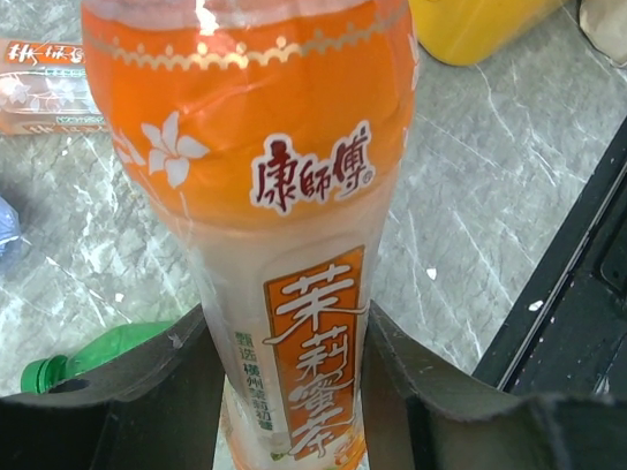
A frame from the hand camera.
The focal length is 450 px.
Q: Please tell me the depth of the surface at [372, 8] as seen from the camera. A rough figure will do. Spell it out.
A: three inches
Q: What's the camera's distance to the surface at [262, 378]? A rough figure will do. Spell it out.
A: four inches
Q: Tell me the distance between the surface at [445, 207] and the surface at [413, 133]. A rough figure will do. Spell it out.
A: three inches
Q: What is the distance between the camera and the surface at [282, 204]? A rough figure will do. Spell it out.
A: three inches
